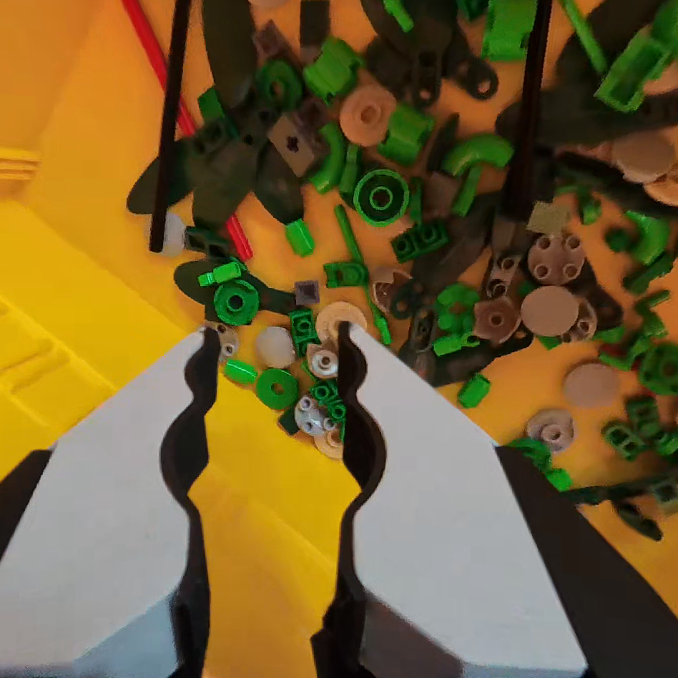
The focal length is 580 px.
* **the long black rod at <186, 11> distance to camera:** 176 millimeters.
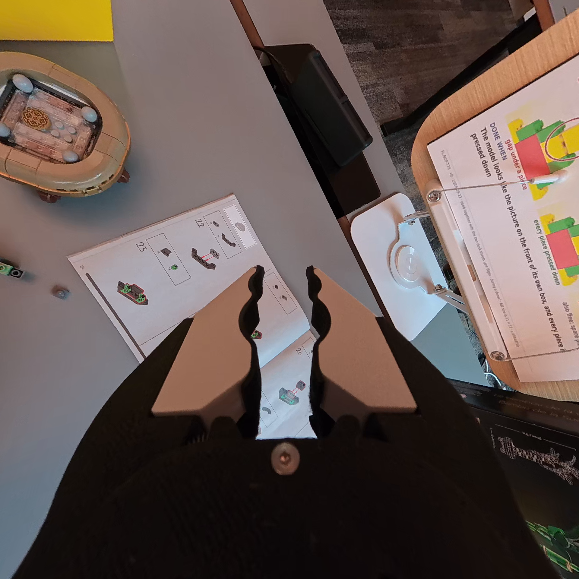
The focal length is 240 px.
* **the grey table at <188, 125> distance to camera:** 278 millimeters.
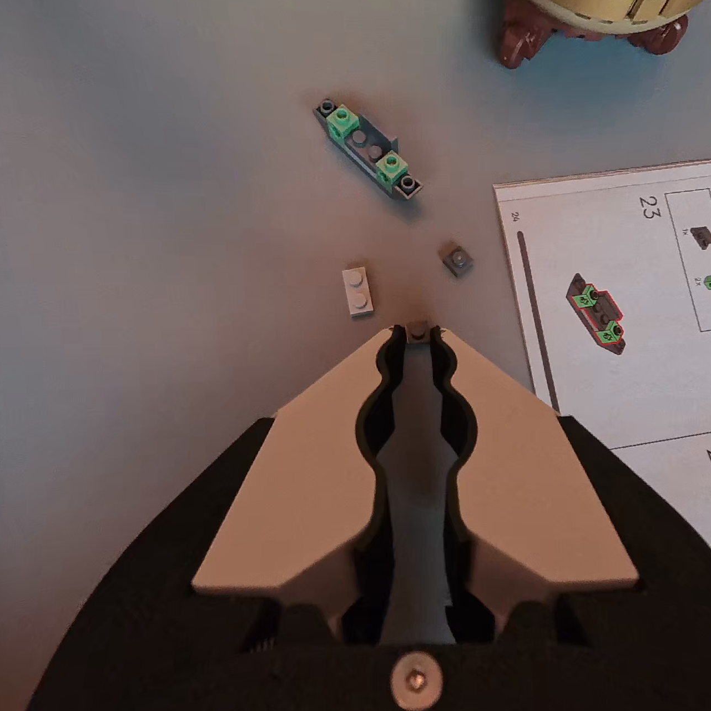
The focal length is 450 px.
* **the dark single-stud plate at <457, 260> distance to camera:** 155 millimeters.
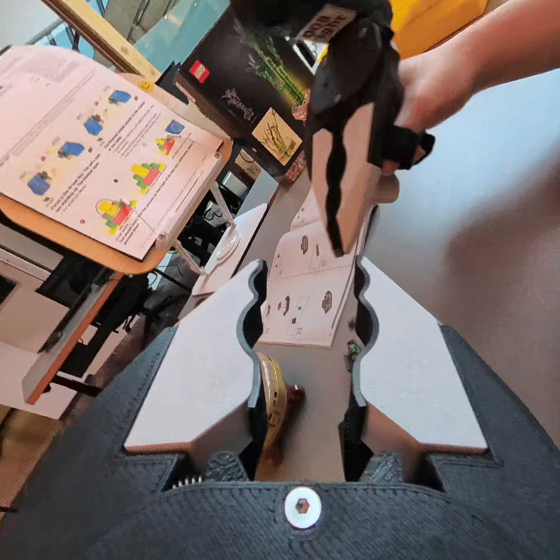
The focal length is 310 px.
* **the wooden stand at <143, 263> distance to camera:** 529 millimeters.
